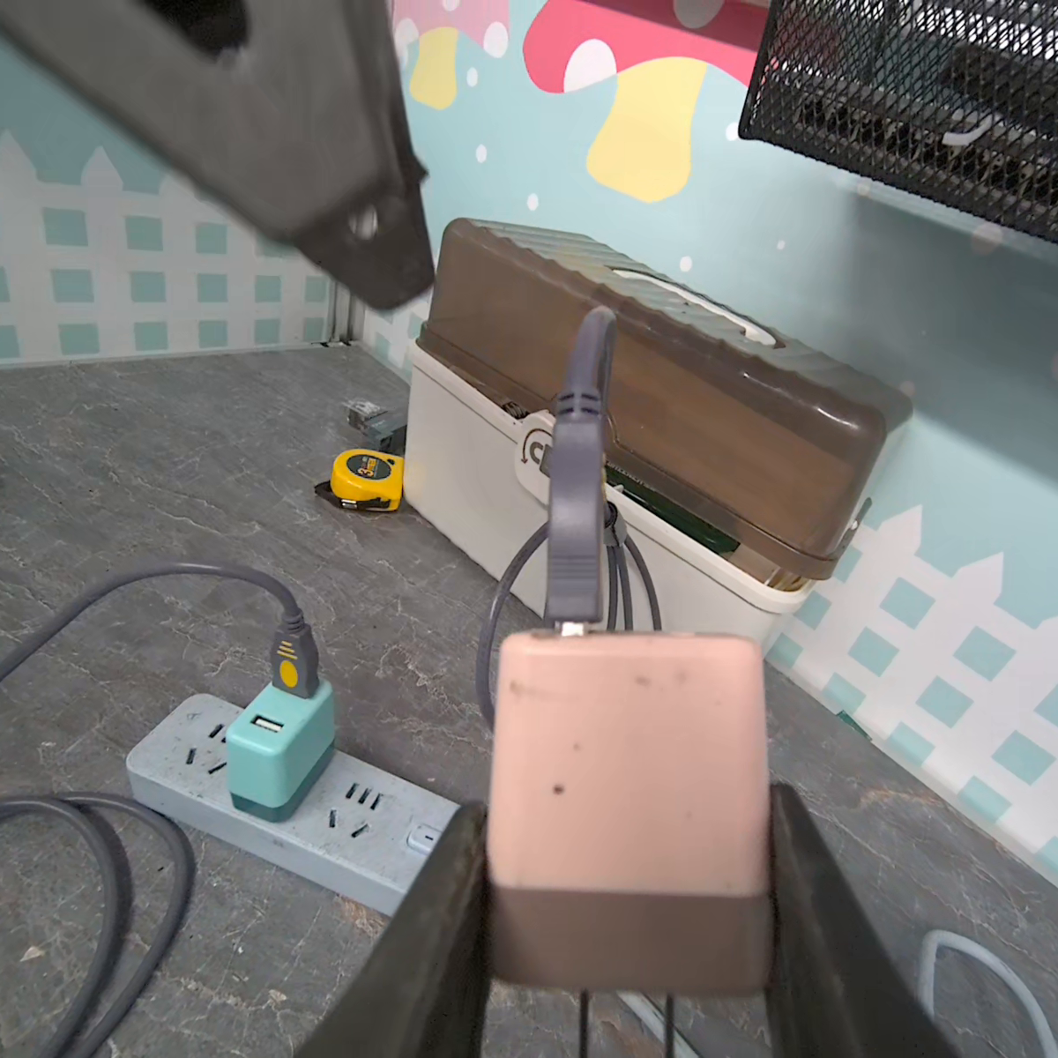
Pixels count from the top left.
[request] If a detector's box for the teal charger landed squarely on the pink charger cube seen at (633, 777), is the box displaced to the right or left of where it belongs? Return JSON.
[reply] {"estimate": "right"}
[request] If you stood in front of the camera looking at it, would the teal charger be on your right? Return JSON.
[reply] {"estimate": "yes"}
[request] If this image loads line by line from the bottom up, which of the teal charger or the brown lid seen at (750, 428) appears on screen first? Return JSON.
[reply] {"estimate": "the teal charger"}
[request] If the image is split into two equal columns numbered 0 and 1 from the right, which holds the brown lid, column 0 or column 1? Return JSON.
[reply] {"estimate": "column 0"}
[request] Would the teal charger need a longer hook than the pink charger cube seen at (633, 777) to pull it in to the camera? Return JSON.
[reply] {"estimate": "yes"}
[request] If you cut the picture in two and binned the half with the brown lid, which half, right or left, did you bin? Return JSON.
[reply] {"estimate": "right"}
